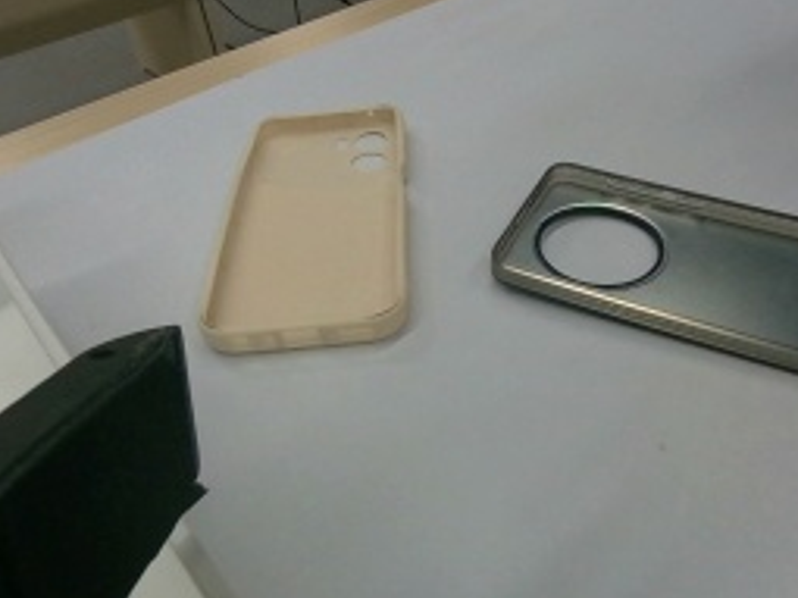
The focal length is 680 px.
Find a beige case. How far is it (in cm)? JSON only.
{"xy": [305, 280], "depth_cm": 28.3}
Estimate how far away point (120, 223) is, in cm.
32.5
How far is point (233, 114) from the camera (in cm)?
40.7
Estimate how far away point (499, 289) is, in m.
0.275
